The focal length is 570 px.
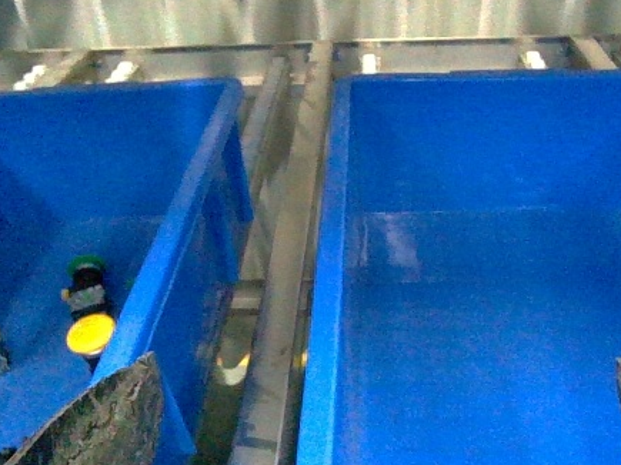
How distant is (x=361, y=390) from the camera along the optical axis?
478mm

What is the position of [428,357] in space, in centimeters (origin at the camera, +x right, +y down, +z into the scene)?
(10.7, 11.3, 50.6)

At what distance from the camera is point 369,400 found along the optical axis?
46.9cm

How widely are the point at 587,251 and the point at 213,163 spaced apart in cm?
41.2

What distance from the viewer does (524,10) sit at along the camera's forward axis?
1.045 metres

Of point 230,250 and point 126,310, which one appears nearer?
point 126,310

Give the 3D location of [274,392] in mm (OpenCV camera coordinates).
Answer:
(-29, 134, 471)

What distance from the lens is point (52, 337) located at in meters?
0.558

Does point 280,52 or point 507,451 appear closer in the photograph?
point 507,451

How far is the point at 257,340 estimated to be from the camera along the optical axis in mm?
517

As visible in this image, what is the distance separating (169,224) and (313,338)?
15.6 centimetres

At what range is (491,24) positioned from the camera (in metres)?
1.067

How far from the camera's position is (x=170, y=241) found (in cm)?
39.9

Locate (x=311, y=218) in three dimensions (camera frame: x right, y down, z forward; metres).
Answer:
(0.002, -0.016, 0.671)

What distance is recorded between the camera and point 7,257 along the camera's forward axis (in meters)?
0.683

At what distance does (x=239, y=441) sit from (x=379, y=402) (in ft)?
0.386

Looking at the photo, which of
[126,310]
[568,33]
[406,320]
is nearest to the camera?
[126,310]

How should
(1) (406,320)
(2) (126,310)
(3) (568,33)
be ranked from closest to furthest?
1. (2) (126,310)
2. (1) (406,320)
3. (3) (568,33)

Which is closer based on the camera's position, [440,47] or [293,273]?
[293,273]

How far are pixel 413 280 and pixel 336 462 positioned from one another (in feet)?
1.108

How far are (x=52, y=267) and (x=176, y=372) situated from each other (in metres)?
0.321

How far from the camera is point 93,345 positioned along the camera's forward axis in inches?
18.79

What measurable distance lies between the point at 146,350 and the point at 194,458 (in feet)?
0.471
